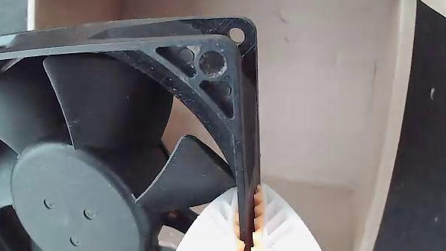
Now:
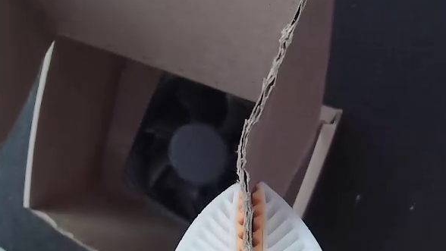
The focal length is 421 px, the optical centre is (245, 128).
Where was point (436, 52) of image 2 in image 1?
out of view
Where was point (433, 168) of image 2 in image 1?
out of view
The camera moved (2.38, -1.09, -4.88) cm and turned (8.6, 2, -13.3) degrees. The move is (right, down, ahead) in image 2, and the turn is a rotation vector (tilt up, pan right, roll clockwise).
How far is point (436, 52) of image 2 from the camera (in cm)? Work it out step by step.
Match in image 1: out of view, so can't triangulate
Depth by eye ≈ 25.6 cm
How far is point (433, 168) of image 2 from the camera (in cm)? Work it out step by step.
Match in image 1: out of view, so can't triangulate
Depth by eye ≈ 26.3 cm
